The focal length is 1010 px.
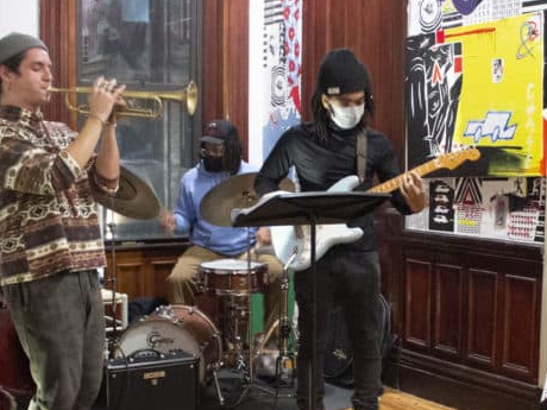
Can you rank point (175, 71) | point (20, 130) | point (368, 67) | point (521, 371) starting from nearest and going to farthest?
point (20, 130)
point (521, 371)
point (368, 67)
point (175, 71)

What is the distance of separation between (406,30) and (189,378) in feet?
7.42

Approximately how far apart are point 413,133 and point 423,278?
795 mm

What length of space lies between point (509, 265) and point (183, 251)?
249cm

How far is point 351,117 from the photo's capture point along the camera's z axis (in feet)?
13.9

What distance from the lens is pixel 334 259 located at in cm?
423

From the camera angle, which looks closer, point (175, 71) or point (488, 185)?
point (488, 185)

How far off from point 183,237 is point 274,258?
35.4 inches

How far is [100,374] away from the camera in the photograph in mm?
3624

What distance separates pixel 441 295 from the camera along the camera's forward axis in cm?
534

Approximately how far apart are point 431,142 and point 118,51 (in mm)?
2433

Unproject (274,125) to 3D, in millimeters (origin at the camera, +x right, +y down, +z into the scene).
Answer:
(9, -539, 6947)

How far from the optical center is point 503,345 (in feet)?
16.2

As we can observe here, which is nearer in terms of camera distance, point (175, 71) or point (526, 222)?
point (526, 222)

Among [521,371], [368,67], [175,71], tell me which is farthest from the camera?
[175,71]

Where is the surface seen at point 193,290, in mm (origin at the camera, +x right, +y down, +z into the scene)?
(-460, 495, 5866)

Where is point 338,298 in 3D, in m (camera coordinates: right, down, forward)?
(0.28, 0.40, 4.29)

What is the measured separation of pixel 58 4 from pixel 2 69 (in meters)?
3.00

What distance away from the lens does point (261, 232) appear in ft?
16.8

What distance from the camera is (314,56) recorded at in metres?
6.37

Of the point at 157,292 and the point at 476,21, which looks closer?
the point at 476,21

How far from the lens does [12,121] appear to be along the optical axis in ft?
11.4

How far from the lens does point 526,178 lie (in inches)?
190
